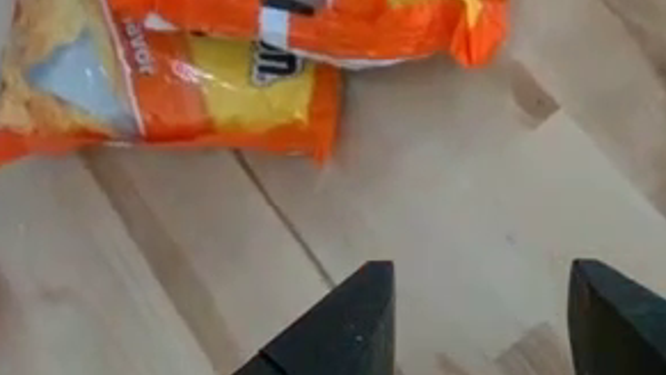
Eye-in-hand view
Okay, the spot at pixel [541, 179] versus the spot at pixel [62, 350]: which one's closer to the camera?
spot at pixel [541, 179]
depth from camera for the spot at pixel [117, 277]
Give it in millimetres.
248
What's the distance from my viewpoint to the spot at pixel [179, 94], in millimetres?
221
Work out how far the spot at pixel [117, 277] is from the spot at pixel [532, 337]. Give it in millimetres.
132
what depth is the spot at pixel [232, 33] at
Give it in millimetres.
205
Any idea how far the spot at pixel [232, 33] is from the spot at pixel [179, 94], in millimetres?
28
